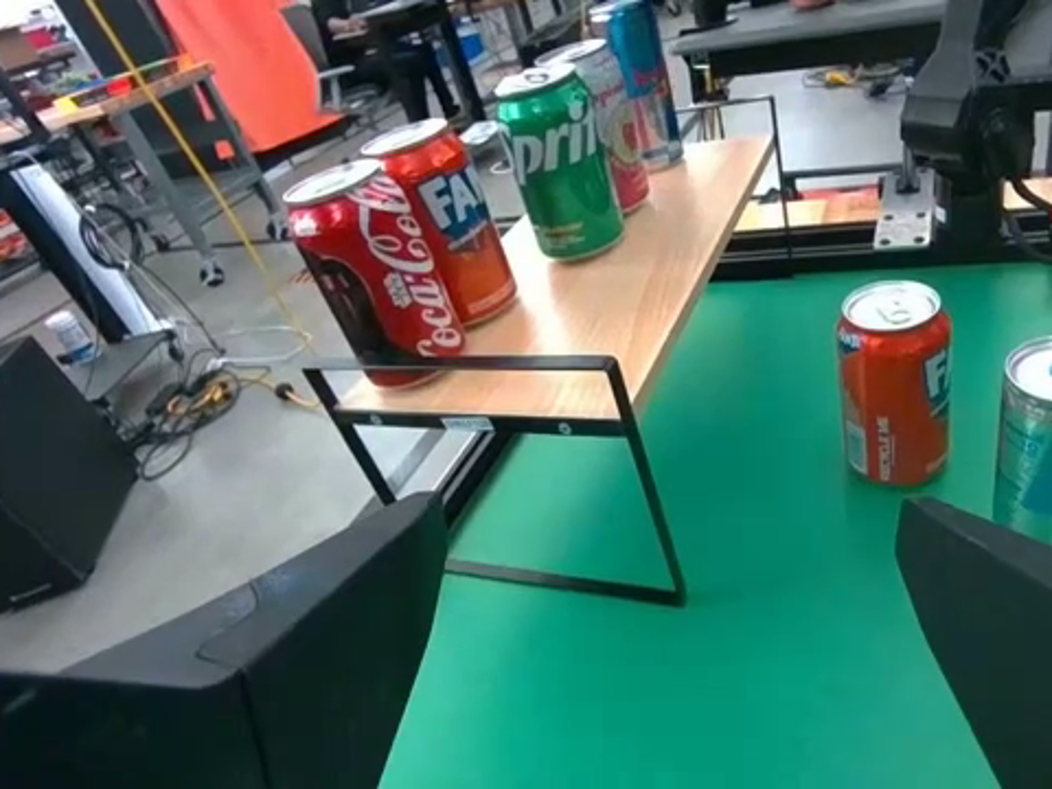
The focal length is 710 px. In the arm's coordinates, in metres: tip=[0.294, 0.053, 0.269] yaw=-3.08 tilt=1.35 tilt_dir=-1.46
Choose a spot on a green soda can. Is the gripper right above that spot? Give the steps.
Green soda can: at (557, 161)
Spot straight below the gripper: below the picture
Offset right in the picture ≈ -0.053 m
Offset up in the picture ≈ 0.388 m
Picture right, in the arm's axes = (cos(yaw), sin(yaw)) = (cos(-3.08), sin(-3.08)) = (-0.998, -0.062)
Picture up, in the arm's axes = (-sin(yaw), cos(yaw)) = (0.062, -0.998)
Move = offset right * picture right + offset up * picture up = -0.053 * (-0.998, -0.062) + 0.388 * (0.062, -0.998) = (0.077, -0.384) m
New position = tip + move = (0.294, 0.053) + (0.077, -0.384) = (0.371, -0.331) m
Distance to move = sqrt(0.077^2 + (-0.384)^2) = 0.392 m
Lined up (within 0.02 m)? 0.392 >= 0.02, so no
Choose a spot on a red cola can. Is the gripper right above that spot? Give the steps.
Red cola can: at (369, 268)
Spot straight below the gripper: below the picture
Offset right in the picture ≈ -0.149 m
Offset up in the picture ≈ 0.269 m
Picture right, in the arm's axes = (cos(yaw), sin(yaw)) = (cos(-3.08), sin(-3.08)) = (-0.998, -0.062)
Picture up, in the arm's axes = (-sin(yaw), cos(yaw)) = (0.062, -0.998)
Move = offset right * picture right + offset up * picture up = -0.149 * (-0.998, -0.062) + 0.269 * (0.062, -0.998) = (0.165, -0.259) m
New position = tip + move = (0.294, 0.053) + (0.165, -0.259) = (0.459, -0.206) m
Distance to move = sqrt(0.165^2 + (-0.259)^2) = 0.307 m
Lined up (within 0.02 m)? 0.307 >= 0.02, so no
